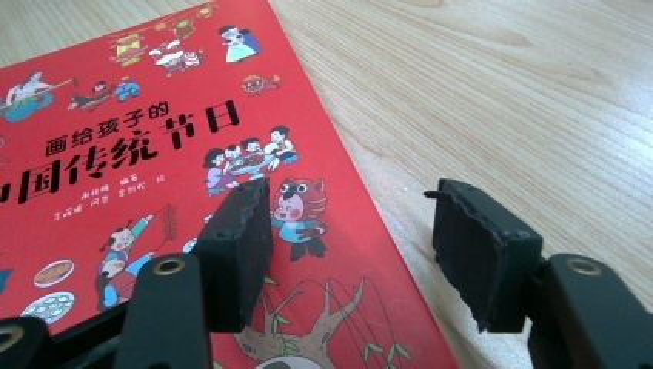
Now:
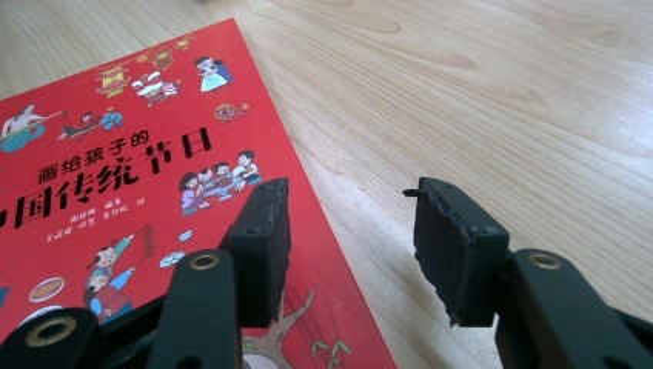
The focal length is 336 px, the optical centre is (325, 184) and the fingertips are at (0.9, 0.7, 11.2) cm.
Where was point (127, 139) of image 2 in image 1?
[144, 110]
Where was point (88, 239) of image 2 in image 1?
[101, 218]
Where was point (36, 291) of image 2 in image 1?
[42, 274]
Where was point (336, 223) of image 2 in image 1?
[384, 208]
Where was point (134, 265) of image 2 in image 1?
[153, 249]
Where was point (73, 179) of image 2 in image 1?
[84, 152]
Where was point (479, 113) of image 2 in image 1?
[537, 94]
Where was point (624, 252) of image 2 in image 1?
out of view
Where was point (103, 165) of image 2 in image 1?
[118, 138]
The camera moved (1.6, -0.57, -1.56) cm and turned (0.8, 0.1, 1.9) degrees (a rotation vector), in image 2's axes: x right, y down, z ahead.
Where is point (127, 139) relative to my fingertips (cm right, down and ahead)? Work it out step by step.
Match in image 1: (144, 110)
Lens distortion: small
Corrected for the turn = (144, 110) rotated by (-0.8, -0.1, -1.9) degrees = (141, 121)
Parallax in y = 121 - 139 = -18 px
Pixels from centre = 121 - 184 = -63 px
Depth = (focal length * move down - pixels from centre * move ahead) / parallax = (336 * (-0.57) - (-63) * (-1.56)) / (-18) = (-191.52 - 98.28) / (-18) = -289.8 / (-18) = 16.1 cm
Right of the camera = (x - centre x) * depth / focal length = (127 - 325) * 16.1 / 336 = -9.5 cm
Down from the camera = (y - centre y) * depth / focal length = (139 - 184) * 16.1 / 336 = -2.2 cm
From the fingertips = (right, down, depth) - fingertips = (-9.5, -2.2, 16.1) - (0.9, 0.7, 11.2) = (-10.4, -2.9, 4.9) cm
Between the fingers? no
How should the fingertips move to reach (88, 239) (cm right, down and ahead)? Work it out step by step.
Match in image 1: (101, 218)
Lens distortion: small
Corrected for the turn = (101, 218) rotated by (-0.8, -0.1, -1.9) degrees = (101, 230)
Parallax in x = 101 - 88 = 13 px
Pixels from centre = 101 - 325 = -224 px
Depth = (focal length * move right - pixels from centre * move ahead) / parallax = (336 * 1.6 - (-224) * (-1.56)) / 13 = (537.6 - 349.44) / 13 = 188.16 / 13 = 14.5 cm
Right of the camera ~ -10.4 cm
Down from the camera ~ 2.4 cm
From the fingertips = (right, down, depth) - fingertips = (-10.4, 2.4, 14.5) - (0.9, 0.7, 11.2) = (-11.3, 1.7, 3.3) cm
Between the fingers? no
